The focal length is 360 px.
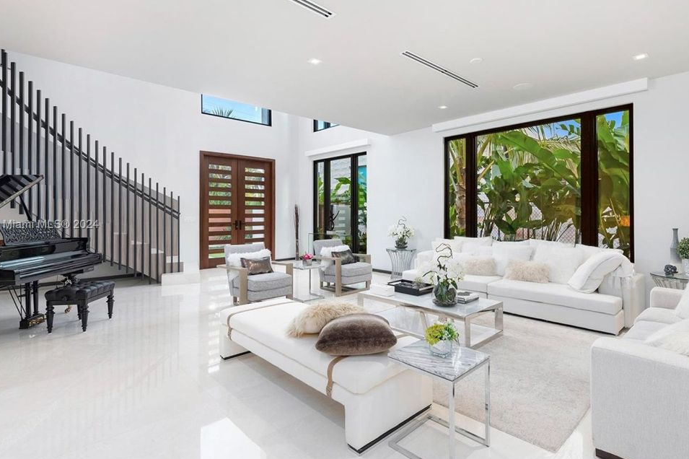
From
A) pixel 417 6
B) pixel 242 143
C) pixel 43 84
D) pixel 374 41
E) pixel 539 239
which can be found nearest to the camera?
pixel 417 6

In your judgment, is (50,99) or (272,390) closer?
(272,390)

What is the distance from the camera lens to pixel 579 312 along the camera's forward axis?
12.4 feet

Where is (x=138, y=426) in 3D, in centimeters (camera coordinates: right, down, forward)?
(-120, 115, 218)

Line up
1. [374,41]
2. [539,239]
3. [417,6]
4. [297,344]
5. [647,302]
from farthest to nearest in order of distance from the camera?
[539,239]
[647,302]
[374,41]
[417,6]
[297,344]

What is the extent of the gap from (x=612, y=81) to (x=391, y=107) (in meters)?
2.84

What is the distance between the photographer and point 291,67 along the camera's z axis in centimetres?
403

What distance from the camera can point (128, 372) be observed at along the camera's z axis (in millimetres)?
2928

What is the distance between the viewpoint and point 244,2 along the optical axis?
2.81 meters

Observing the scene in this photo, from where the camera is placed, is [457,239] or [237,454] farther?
[457,239]

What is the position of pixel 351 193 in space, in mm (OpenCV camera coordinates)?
(188, -866, 8505)

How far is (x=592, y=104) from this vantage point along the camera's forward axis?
4708mm

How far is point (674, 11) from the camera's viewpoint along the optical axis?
2.80m

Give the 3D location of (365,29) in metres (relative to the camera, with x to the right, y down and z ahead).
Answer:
(0.19, -1.78, 3.16)

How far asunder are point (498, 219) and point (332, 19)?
165 inches

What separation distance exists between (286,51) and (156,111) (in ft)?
16.4

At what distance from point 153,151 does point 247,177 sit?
6.84 feet

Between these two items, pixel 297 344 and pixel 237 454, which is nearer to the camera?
pixel 237 454

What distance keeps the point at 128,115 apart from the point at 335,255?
4.96 m

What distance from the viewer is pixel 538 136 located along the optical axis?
210 inches

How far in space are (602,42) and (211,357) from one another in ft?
15.2

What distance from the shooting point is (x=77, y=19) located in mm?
3066

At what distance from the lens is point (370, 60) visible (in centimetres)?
382
